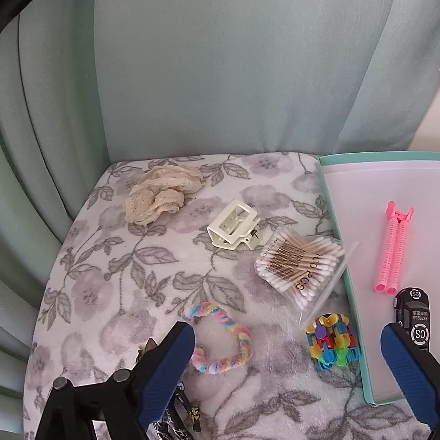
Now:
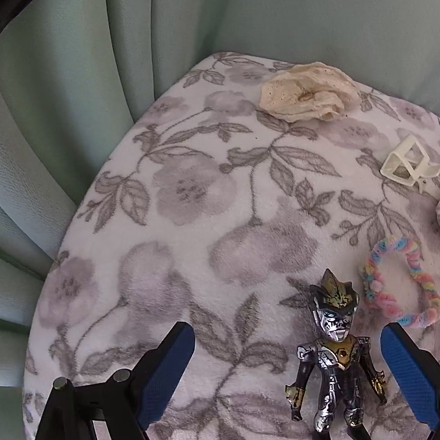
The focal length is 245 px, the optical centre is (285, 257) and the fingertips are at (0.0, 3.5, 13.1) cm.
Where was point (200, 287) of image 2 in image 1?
[96, 357]
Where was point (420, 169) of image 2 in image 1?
[238, 231]
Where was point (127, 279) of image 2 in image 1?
[65, 356]
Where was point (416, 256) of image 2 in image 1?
[222, 314]
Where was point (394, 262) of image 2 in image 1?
[214, 321]
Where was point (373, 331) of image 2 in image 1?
[197, 377]
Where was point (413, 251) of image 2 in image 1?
[214, 311]
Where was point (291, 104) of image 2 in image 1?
[145, 209]
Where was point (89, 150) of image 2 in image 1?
[36, 273]
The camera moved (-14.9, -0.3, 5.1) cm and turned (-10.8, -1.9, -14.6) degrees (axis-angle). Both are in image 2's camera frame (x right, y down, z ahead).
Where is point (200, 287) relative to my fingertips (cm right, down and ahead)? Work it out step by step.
Match in image 1: (96, 357)
Lens distortion: too large to triangulate
Estimated depth ≈ 14.6 cm
Right of the camera ≈ -5.4 cm
Down from the camera ≈ 1.9 cm
Offset = (right, down, depth) - fingertips = (-5.4, 1.9, 14.6) - (0.0, 3.5, 13.1) = (-5.4, -1.6, 1.5) cm
Would closing now pinch that exact spot? no
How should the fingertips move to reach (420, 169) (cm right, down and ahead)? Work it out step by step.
Match in image 1: (238, 231)
Lens distortion: too large to triangulate
Estimated depth ≈ 19.0 cm
Right of the camera ≈ 12.4 cm
Down from the camera ≈ -8.1 cm
Offset = (right, down, depth) - fingertips = (12.4, -8.1, 19.0) - (0.0, 3.5, 13.1) = (12.4, -11.6, 5.9) cm
Would closing now pinch that exact spot? no
